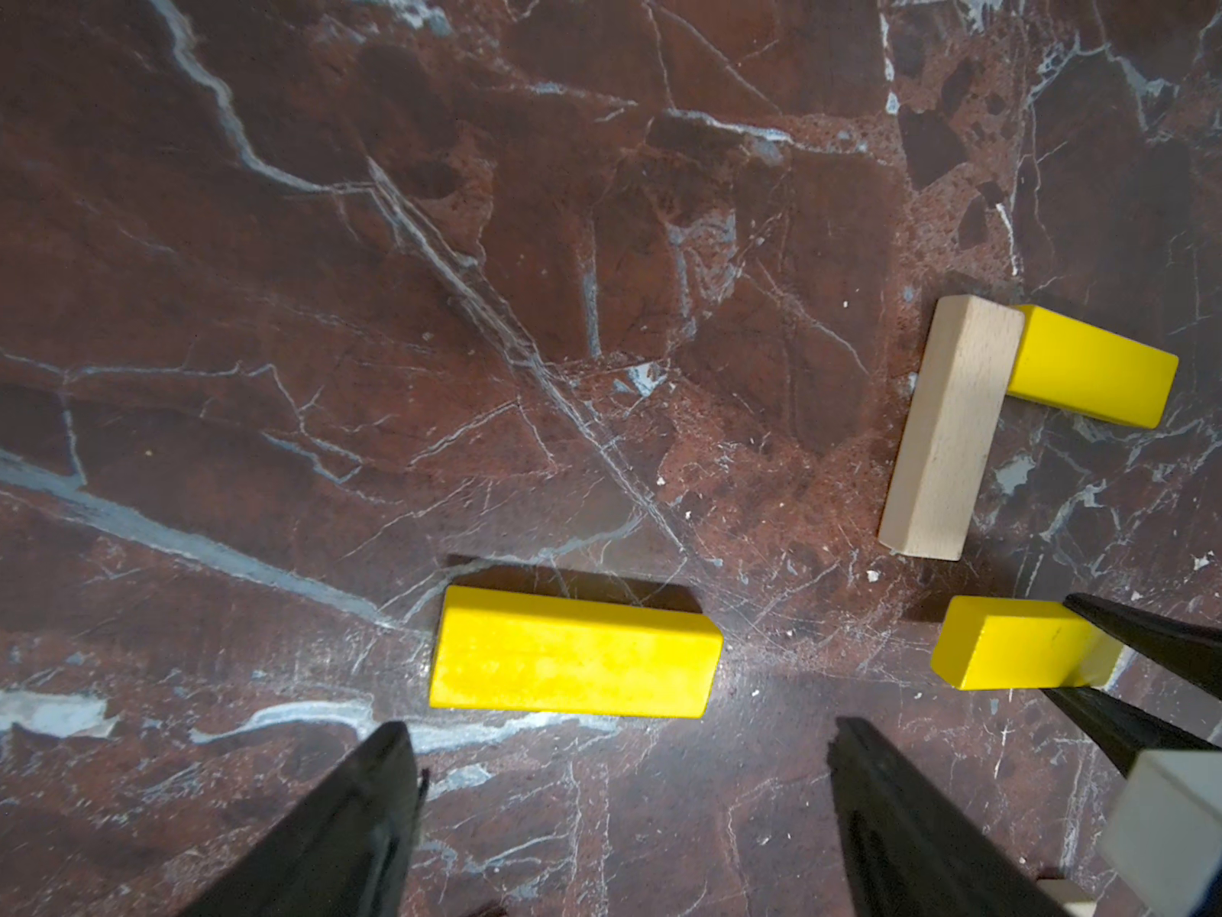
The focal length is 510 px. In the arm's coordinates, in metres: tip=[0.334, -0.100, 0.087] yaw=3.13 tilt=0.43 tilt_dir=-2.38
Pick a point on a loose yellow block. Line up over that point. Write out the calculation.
Loose yellow block: pixel (570, 662)
Spot straight below the gripper: (553, 587)
Offset right in the picture ~ 0.003 m
Offset up in the picture ~ -0.019 m
Picture right, in the arm's axes = (cos(yaw), sin(yaw)) = (cos(3.13), sin(3.13)) = (-1.000, 0.012)
Picture up, in the arm's axes = (-sin(yaw), cos(yaw)) = (-0.012, -1.000)
Move = offset right * picture right + offset up * picture up = 0.003 * (-1.000, 0.012) + (-0.019) * (-0.012, -1.000) = (-0.003, 0.019) m
Goal = tip + move = (0.334, -0.100) + (-0.003, 0.019) = (0.331, -0.081) m
Length of the move = sqrt((-0.003)**2 + 0.019**2) = 0.019 m
Lined up before moving (within 0.02 m)? 0.019 < 0.02, so yes
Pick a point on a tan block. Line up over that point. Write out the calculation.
Tan block: pixel (942, 427)
Spot straight below the gripper: (553, 587)
Offset right in the picture ~ 0.141 m
Offset up in the picture ~ 0.044 m
Picture right, in the arm's axes = (cos(yaw), sin(yaw)) = (cos(3.13), sin(3.13)) = (-1.000, 0.012)
Picture up, in the arm's axes = (-sin(yaw), cos(yaw)) = (-0.012, -1.000)
Move = offset right * picture right + offset up * picture up = 0.141 * (-1.000, 0.012) + 0.044 * (-0.012, -1.000) = (-0.142, -0.042) m
Goal = tip + move = (0.334, -0.100) + (-0.142, -0.042) = (0.192, -0.142) m
Length of the move = sqrt((-0.142)**2 + (-0.042)**2) = 0.148 m
Lined up before moving (within 0.02 m)? 0.148 >= 0.02, so no
